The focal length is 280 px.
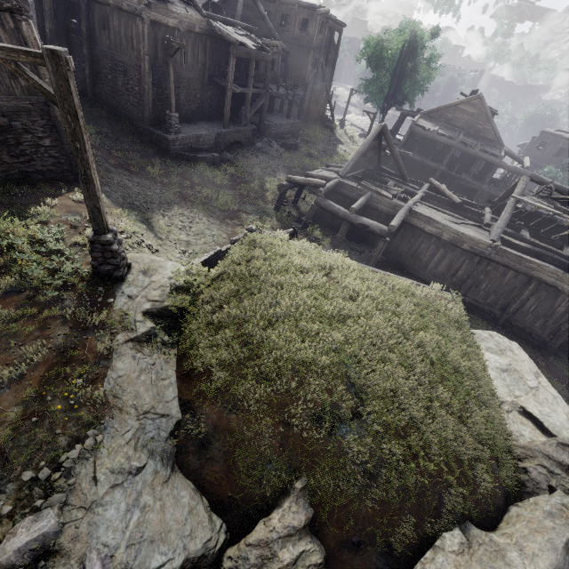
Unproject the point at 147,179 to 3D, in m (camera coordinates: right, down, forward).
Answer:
(-7.64, -5.86, 15.82)

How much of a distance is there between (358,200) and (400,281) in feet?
24.2

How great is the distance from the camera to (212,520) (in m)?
4.85

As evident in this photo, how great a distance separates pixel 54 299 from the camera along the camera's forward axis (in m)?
6.69

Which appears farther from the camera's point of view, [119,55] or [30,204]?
[119,55]

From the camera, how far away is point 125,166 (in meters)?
15.5

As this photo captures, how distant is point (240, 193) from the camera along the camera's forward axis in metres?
18.5

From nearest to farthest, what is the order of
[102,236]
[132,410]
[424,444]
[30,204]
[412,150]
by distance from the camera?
[132,410], [424,444], [102,236], [30,204], [412,150]

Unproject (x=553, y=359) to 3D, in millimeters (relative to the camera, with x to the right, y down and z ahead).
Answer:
(13833, 3864, 14633)

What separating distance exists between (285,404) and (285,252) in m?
4.82

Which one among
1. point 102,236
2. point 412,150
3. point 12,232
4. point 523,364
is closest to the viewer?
point 102,236

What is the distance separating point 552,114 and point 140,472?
86.7m

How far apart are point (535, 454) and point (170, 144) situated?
21558mm

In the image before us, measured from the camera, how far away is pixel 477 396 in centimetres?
737

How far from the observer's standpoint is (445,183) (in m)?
30.7

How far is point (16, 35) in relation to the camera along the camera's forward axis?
8352mm

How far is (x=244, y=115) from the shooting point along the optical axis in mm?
22406

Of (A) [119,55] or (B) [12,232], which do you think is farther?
(A) [119,55]

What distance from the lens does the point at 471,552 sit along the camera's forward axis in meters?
5.20

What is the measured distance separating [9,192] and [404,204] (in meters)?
17.5

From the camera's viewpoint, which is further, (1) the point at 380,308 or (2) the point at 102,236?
(1) the point at 380,308

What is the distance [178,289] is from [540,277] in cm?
1663

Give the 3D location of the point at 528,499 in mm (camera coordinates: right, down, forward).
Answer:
(5365, 4720, 6254)
